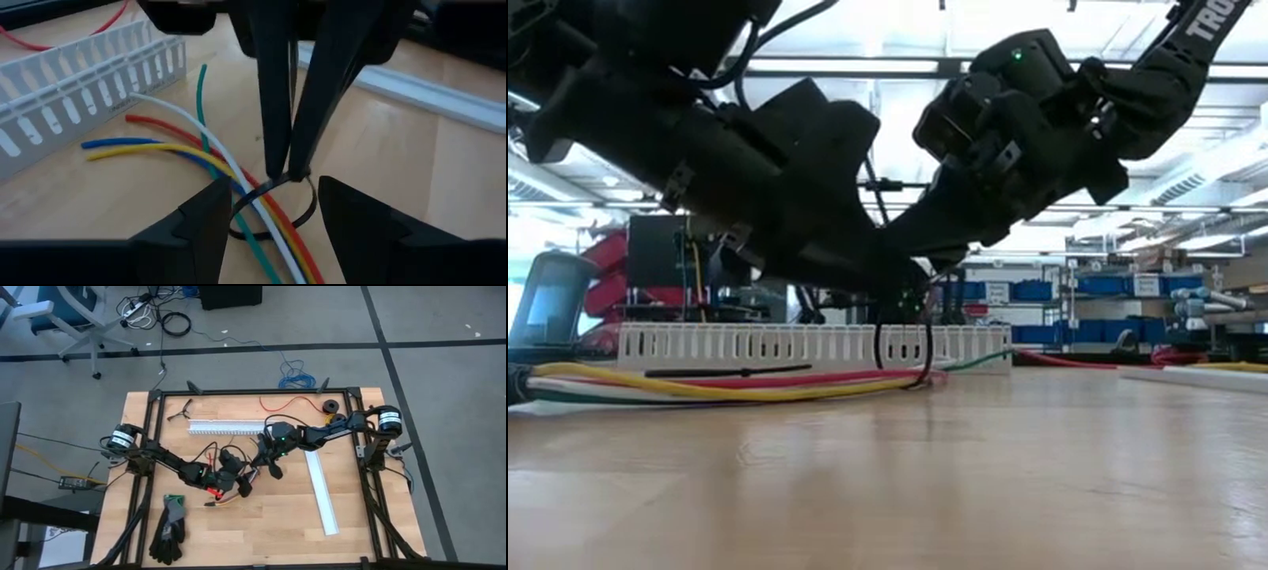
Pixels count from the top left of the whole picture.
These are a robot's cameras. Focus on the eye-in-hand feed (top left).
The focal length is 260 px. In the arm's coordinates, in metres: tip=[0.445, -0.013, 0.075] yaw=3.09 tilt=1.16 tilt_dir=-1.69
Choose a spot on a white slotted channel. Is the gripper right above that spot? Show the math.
White slotted channel: at (71, 79)
Spot straight below the gripper: (278, 188)
Gap right in the picture: about -0.140 m
Gap up in the picture: about 0.097 m
Picture right, in the arm's axes = (cos(yaw), sin(yaw)) = (cos(3.09), sin(3.09)) = (-0.999, 0.052)
Picture up, in the arm's axes = (-sin(yaw), cos(yaw)) = (-0.052, -0.999)
Move = gap right * picture right + gap up * picture up = -0.140 * (-0.999, 0.052) + 0.097 * (-0.052, -0.999) = (0.135, -0.104) m
Target = tip + move = (0.445, -0.013) + (0.135, -0.104) = (0.580, -0.117) m
Distance to move = sqrt(0.135^2 + (-0.104)^2) = 0.170 m
Lined up (within 0.02 m)? 0.170 >= 0.02, so no
